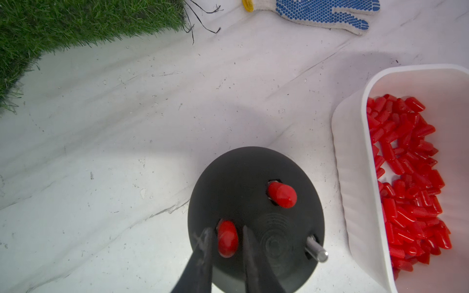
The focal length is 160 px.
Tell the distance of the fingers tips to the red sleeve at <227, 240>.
around 0.7 cm
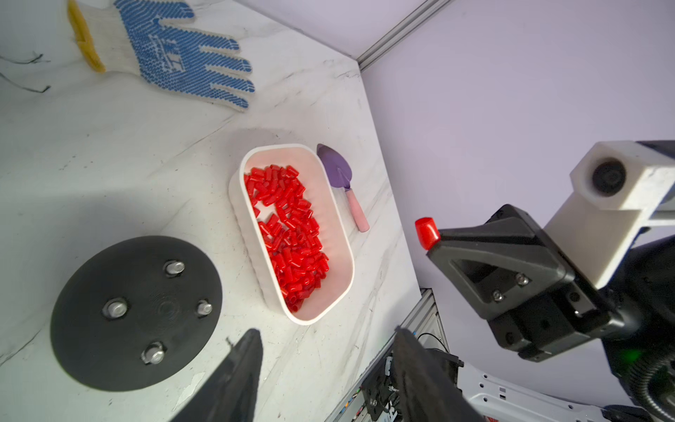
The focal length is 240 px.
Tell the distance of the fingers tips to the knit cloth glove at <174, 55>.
around 41.1 cm
